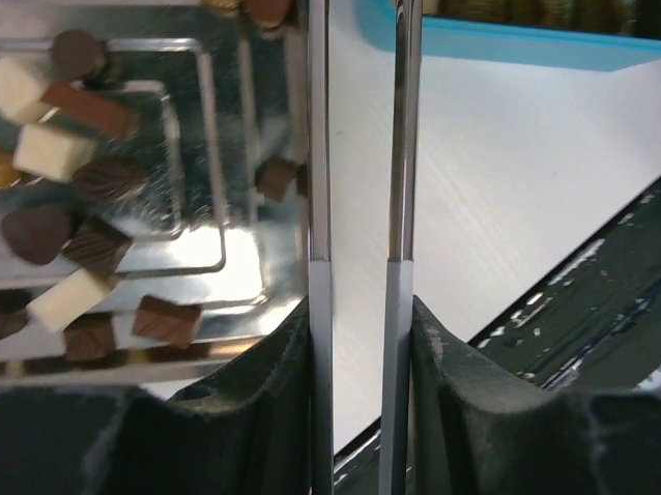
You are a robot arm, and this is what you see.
**Give an estimate of the overall length of the chocolate at [167, 321].**
35mm

**Could you tell me whether the chocolate at [167, 321] would fit into a gap 10mm wide? True or false?**
false

**Of the tray at [216, 254] and the teal box at [453, 38], which has the smaller depth?**
the teal box

**Compute the depth of the chocolate at [167, 321] in camera coordinates.**
257mm

